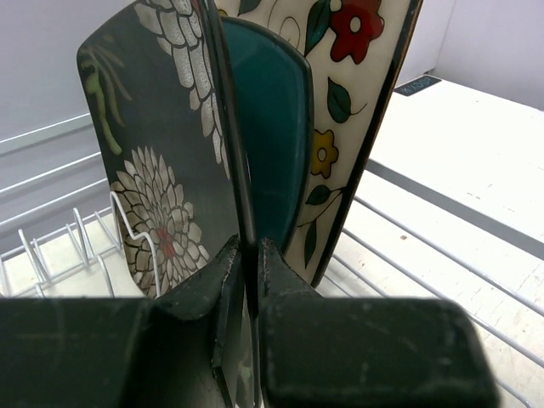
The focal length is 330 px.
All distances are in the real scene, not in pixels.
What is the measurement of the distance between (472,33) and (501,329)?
54.6 cm

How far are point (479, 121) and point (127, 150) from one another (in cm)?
49.1

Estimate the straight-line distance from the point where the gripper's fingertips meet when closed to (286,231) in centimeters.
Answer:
6.2

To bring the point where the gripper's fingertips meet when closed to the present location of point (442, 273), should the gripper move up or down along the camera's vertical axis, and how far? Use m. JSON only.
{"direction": "down", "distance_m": 0.041}

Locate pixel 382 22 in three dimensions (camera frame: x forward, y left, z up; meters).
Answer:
(0.179, -0.064, 0.100)

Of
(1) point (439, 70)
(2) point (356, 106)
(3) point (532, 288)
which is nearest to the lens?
(2) point (356, 106)

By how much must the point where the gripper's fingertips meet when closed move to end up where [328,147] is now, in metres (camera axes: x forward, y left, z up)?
(0.075, -0.048, 0.057)

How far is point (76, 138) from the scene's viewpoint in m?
0.31

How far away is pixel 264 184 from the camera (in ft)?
0.68

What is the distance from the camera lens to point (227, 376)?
78mm

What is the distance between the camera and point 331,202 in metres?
0.22

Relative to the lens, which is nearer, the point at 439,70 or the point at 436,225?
the point at 436,225

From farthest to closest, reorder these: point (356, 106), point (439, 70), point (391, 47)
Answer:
point (439, 70) → point (356, 106) → point (391, 47)

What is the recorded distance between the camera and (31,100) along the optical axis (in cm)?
27.8

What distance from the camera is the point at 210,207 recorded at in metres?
0.17

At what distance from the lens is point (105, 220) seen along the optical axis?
344 millimetres

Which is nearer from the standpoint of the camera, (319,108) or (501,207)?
(319,108)

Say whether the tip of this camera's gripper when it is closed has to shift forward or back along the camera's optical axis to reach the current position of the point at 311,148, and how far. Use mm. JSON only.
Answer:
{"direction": "forward", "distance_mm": 35}

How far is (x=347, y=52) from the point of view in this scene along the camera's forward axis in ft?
0.67

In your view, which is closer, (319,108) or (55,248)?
(319,108)

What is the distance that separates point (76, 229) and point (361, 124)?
11.57 inches

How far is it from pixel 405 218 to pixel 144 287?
0.845 feet

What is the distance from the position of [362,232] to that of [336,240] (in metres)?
0.11

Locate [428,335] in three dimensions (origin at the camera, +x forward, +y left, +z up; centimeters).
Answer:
(3.1, -1.6, -1.2)

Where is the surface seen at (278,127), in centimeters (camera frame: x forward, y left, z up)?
(18.8, -0.7, 4.5)

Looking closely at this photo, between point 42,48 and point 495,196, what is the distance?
1.496 feet

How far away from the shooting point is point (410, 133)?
0.46m
